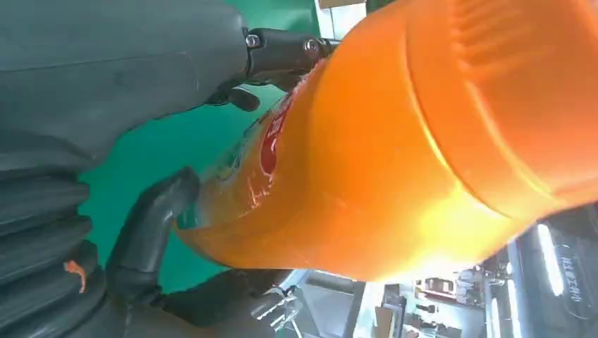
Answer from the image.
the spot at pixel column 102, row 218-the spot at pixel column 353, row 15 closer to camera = The spot at pixel column 102, row 218
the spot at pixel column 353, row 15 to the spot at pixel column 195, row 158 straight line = 1016 mm
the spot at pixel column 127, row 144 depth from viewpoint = 340 mm
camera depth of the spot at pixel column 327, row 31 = 930 mm
